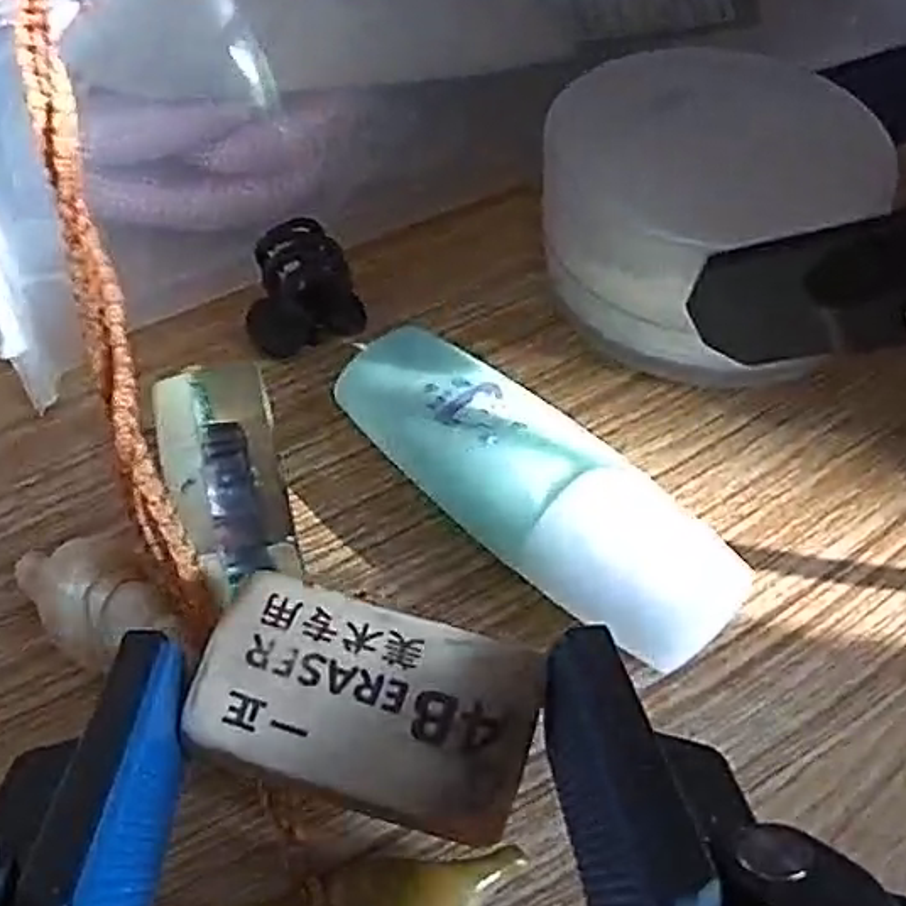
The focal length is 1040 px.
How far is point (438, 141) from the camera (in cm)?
19.2
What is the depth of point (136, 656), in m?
0.111
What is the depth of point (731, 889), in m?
0.072
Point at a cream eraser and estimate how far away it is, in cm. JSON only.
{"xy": [364, 715], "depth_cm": 11.5}
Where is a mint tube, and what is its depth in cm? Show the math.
Position in the image: (533, 484)
Opposite edges: (490, 555), (587, 431)
Size in pixels = √((587 - 490)² + (555 - 431)²) = 157 px
Actual size ≈ 2.3 cm
Distance = focal length · actual size / size in pixels = 1040 · 2.3 / 157 = 15.2 cm
